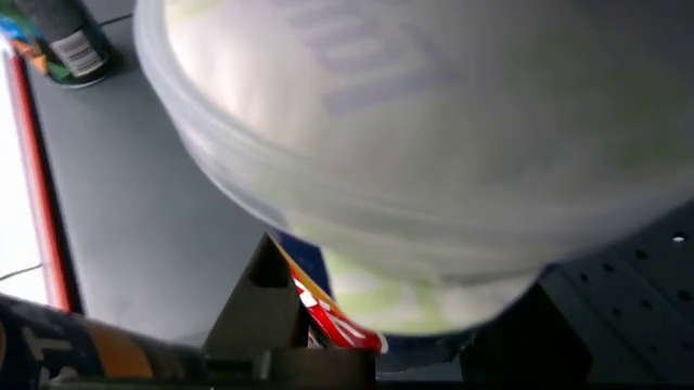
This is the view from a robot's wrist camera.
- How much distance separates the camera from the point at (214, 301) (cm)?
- It's roughly 23.2cm from the lens.
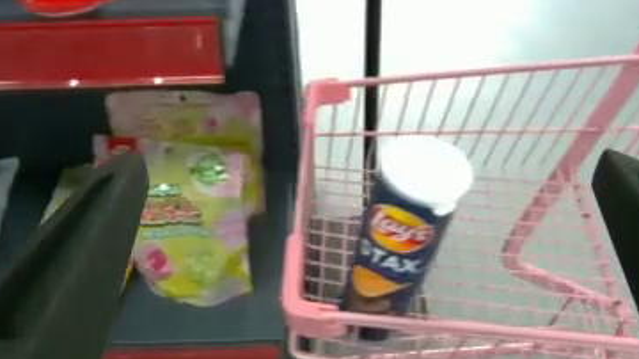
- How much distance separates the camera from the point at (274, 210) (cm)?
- It's roughly 77.2cm from the lens.
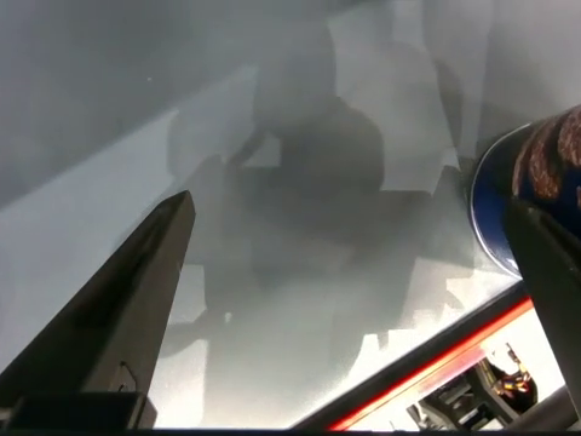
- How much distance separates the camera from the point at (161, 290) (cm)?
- It's roughly 10.5cm from the lens.
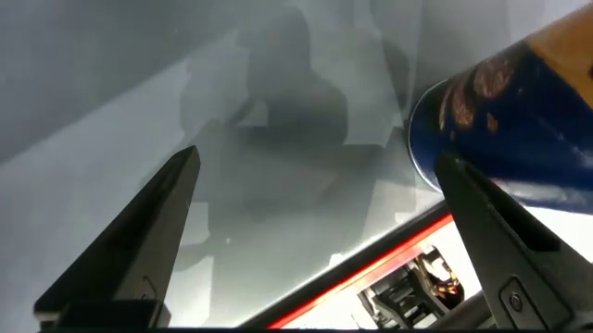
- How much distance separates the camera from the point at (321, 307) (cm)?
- It's roughly 16.2cm from the lens.
